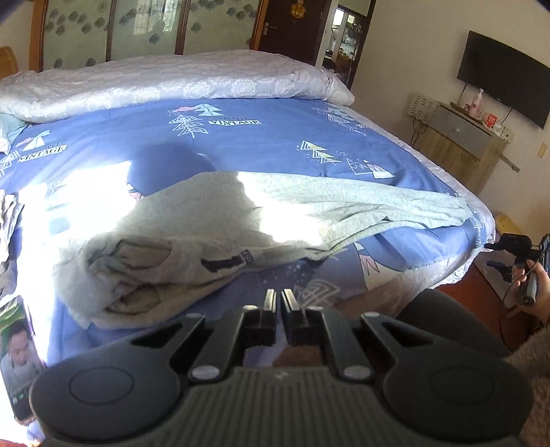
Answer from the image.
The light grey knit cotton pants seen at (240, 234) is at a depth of 33 centimeters.
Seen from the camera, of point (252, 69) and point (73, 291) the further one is point (252, 69).
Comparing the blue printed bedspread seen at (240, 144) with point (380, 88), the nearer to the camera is the blue printed bedspread seen at (240, 144).
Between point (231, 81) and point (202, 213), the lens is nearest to point (202, 213).
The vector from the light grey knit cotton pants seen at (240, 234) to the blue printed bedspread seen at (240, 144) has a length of 38 centimeters.
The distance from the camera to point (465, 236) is 51 centimeters.
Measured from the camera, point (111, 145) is 52 centimeters away.
